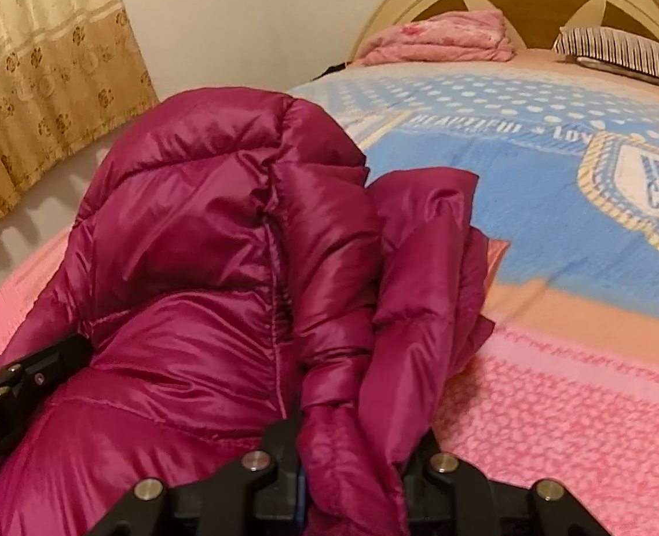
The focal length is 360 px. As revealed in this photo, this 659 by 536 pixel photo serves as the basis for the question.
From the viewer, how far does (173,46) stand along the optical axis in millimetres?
1358

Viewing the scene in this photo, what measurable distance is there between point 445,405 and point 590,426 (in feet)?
0.252

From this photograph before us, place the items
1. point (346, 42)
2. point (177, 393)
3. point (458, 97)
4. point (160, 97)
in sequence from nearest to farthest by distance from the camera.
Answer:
point (177, 393), point (458, 97), point (160, 97), point (346, 42)

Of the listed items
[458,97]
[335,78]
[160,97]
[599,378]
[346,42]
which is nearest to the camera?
[599,378]

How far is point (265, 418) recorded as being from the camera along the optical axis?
0.347 feet

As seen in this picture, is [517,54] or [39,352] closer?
[39,352]

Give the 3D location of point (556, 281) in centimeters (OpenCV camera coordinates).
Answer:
(14.9, 0.5, 20.1)

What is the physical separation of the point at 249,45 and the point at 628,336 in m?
2.142

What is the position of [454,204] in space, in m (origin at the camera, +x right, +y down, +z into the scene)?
(0.046, -0.024, 0.125)

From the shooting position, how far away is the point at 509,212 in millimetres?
269

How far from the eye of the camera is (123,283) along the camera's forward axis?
134 millimetres

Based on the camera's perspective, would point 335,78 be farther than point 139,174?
Yes

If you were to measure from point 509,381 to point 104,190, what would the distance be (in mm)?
230

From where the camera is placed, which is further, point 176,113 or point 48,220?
point 48,220

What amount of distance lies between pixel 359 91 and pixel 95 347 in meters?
0.818

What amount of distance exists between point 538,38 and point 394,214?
1.644 metres

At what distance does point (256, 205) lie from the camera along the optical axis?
12.9 cm

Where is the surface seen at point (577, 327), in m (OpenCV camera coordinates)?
(0.144, 0.031, 0.169)

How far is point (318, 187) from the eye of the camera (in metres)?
0.119

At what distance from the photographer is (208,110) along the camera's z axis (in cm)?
14.6

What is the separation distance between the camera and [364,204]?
12.0 cm

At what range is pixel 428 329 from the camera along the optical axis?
0.291 feet

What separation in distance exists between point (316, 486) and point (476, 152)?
1.277 ft
